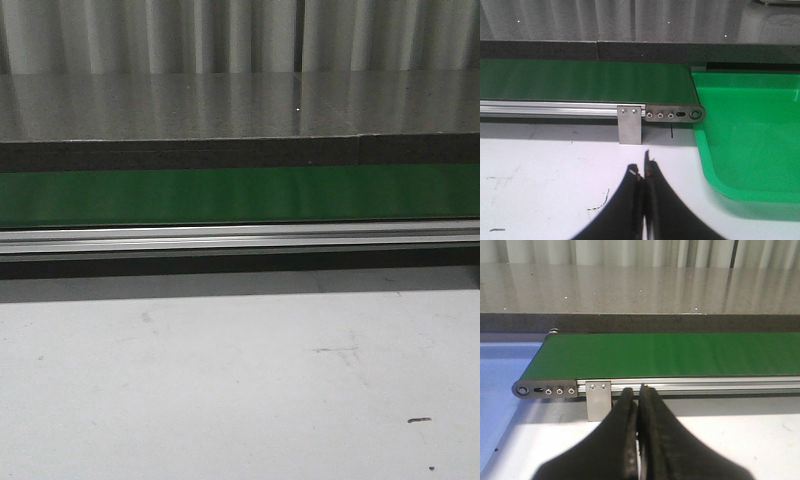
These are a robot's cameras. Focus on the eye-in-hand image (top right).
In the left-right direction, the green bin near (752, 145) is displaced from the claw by 16.3cm right.
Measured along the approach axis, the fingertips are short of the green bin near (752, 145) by 23.0cm.
